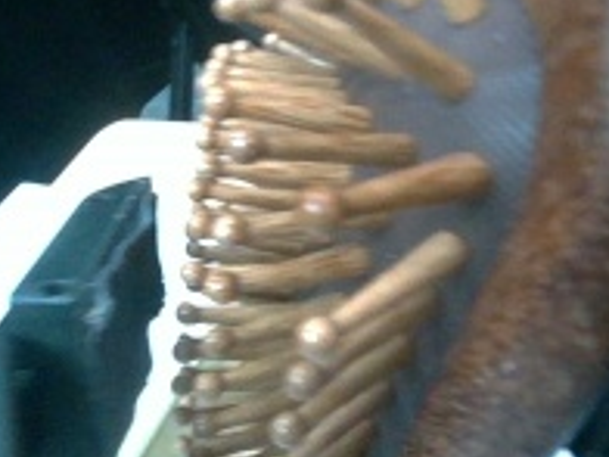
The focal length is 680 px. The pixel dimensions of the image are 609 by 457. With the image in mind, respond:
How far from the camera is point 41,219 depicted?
1.517 ft

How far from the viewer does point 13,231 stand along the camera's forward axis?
466 mm

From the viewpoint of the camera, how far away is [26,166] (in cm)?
120.4

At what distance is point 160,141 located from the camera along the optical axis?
1.651ft

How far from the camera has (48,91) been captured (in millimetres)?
1221

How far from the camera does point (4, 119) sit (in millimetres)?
1157

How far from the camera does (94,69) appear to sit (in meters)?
1.299
